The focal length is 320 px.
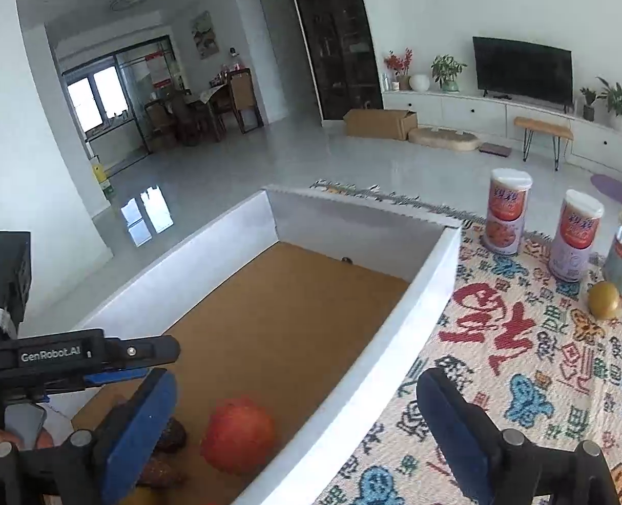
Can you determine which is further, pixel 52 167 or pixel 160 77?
pixel 160 77

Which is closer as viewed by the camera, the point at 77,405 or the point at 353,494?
the point at 353,494

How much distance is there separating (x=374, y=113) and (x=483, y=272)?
2.609 meters

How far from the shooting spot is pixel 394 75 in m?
2.678

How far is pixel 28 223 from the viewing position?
130.4 cm

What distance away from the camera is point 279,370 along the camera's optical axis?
0.322m

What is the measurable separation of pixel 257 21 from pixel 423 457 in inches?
185.58

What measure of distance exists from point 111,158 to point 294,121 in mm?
3028

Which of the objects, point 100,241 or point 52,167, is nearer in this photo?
point 52,167

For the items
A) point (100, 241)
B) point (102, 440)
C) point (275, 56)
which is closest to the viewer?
point (102, 440)

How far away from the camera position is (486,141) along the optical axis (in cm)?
232.2

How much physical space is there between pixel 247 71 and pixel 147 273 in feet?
13.872

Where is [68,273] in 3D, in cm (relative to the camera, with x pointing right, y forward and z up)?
(-156.2, 159.7, -9.3)

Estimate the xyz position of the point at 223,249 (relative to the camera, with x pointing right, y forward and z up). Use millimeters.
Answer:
(-130, 458, 5)

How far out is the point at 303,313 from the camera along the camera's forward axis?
388 millimetres

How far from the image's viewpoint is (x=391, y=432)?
9.79 inches

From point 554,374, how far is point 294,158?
264.7 cm

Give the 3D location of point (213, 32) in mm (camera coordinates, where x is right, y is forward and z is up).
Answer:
(-1364, 3676, 3304)

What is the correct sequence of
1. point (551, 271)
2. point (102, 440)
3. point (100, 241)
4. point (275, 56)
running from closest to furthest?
point (102, 440)
point (551, 271)
point (100, 241)
point (275, 56)

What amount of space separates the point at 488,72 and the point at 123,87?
5.063 m

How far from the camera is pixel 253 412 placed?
0.226 metres

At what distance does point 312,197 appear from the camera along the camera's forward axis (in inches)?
17.35

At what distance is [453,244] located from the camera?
1.011 feet
